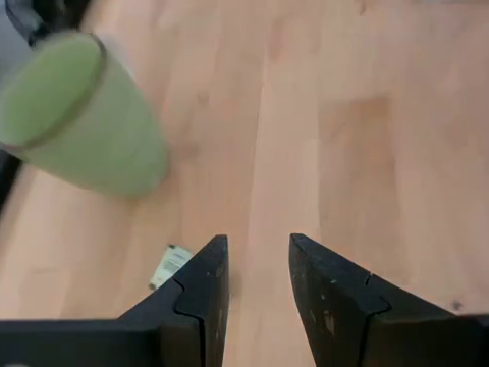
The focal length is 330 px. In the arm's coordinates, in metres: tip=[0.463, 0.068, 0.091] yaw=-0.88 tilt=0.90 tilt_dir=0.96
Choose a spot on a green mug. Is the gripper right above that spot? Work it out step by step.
Green mug: pixel (74, 122)
Going straight down, the gripper lands at: (299, 298)
Gap right in the image: about -0.096 m
Gap up in the image: about 0.078 m
Image right, in the arm's axes = (cos(yaw), sin(yaw)) = (cos(-0.88), sin(-0.88)) = (0.637, -0.771)
Image up, in the arm's axes = (-sin(yaw), cos(yaw)) = (0.771, 0.637)
Move = gap right * image right + gap up * image up = -0.096 * (0.637, -0.771) + 0.078 * (0.771, 0.637) = (-0.001, 0.124) m
Goal = tip + move = (0.463, 0.068) + (-0.001, 0.124) = (0.462, 0.192) m
Length of the move = sqrt((-0.001)^2 + 0.124^2) = 0.124 m
Lined up (within 0.02 m)? 0.124 >= 0.02, so no
